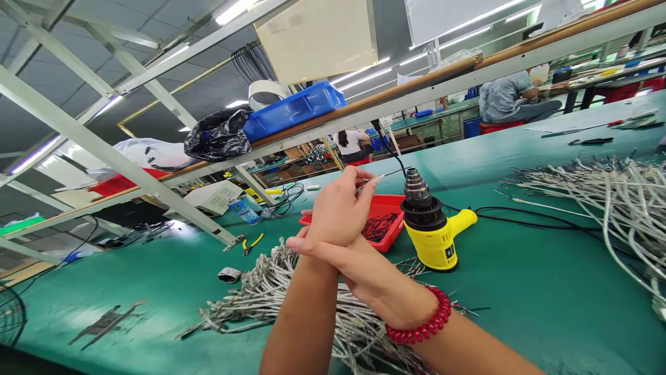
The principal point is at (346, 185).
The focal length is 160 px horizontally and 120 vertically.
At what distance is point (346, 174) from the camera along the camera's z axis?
18.6cm

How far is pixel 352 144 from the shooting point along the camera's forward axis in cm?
268.9

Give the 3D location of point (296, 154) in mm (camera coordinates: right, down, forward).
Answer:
(-1125, -923, 3659)

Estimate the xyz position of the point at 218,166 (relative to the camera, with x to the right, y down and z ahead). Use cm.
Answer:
(-39.0, -7.8, 50.0)

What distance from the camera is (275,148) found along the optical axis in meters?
0.43

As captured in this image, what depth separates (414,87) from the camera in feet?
1.01

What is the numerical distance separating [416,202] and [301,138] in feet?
1.07

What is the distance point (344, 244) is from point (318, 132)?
338 millimetres

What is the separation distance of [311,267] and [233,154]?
0.35 m

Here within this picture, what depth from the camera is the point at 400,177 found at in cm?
156.5

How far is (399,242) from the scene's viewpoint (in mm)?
429

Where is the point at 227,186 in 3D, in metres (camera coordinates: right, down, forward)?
(-1.061, 0.014, 1.455)

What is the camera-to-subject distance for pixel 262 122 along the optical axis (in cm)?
37.4

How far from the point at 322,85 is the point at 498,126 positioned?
2944 millimetres

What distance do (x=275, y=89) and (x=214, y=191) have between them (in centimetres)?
138.9

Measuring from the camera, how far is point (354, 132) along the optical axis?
272.5 cm

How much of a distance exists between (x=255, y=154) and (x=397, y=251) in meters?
0.52

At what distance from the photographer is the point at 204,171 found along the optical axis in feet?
1.72
